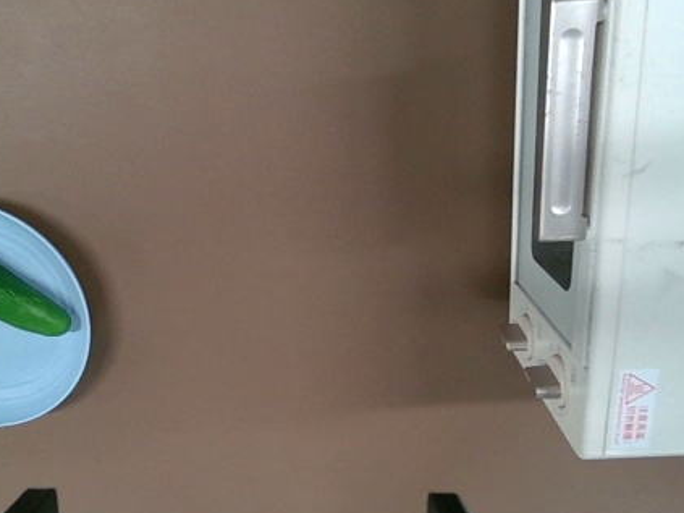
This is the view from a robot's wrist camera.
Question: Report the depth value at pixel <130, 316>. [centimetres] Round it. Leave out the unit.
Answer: 58

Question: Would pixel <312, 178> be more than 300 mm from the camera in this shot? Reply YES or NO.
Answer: YES

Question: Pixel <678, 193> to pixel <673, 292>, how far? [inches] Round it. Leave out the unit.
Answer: 2

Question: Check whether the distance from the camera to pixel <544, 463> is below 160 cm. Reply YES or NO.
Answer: YES

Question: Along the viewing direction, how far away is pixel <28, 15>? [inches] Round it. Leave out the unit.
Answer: 19

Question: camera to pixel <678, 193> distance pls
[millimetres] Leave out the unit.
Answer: 348

